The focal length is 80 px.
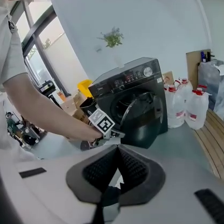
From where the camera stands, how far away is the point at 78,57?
1.13 metres

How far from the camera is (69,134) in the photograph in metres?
0.30

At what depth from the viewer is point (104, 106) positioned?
0.75 m

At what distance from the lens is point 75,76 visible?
1654 millimetres

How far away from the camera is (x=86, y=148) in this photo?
1249mm

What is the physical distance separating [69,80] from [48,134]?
220.6cm

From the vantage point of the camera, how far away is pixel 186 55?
83.5cm

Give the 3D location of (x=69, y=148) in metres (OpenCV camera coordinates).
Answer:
(-0.856, 0.740, 1.508)

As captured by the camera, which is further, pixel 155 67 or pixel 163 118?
pixel 163 118

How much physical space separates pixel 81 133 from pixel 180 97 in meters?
0.91

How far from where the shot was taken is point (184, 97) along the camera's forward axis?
0.68 meters

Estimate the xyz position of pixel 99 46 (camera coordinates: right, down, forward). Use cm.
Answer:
(-20.4, -97.7, 101.3)

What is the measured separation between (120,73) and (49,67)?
2051 mm

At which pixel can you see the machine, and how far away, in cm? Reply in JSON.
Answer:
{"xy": [131, 84], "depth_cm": 57.3}

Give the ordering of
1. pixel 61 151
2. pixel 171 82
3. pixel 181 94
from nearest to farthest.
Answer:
pixel 181 94, pixel 171 82, pixel 61 151

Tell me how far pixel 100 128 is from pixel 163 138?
0.88 m

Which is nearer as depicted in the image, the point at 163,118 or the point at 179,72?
the point at 163,118

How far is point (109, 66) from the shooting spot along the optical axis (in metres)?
1.18
